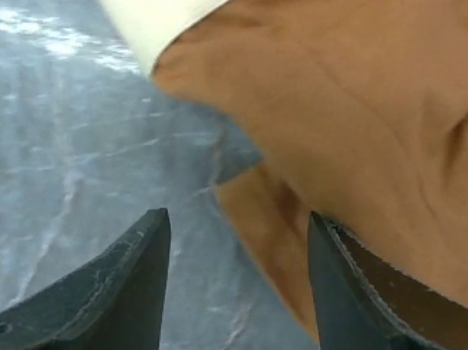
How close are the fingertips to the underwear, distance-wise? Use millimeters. 78 millimetres
